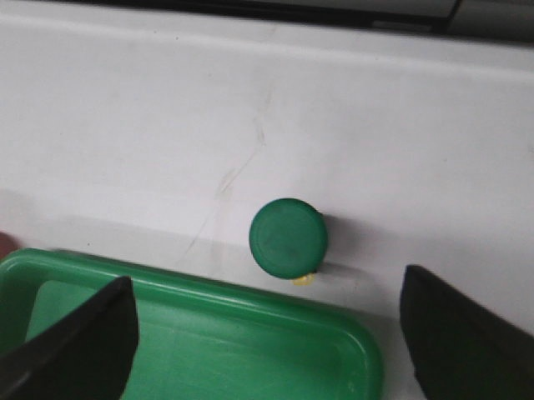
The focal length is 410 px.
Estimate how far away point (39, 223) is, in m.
0.296
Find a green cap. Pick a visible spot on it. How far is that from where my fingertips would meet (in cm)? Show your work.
Where the fingertips would meet: pixel (274, 303), depth ≈ 11.7 cm
Green cap: pixel (289, 237), depth ≈ 19.8 cm
Forward = object depth - fingertip depth = 19.8 - 11.7 = 8.1 cm
Right of the fingertips ≈ 0.9 cm
Down from the fingertips ≈ -0.9 cm
Total distance = √(forward² + right² + down²) = √(8.1² + 0.9² + (-0.9)²) = 8.2 cm
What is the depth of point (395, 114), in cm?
27.7
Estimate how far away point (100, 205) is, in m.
0.293
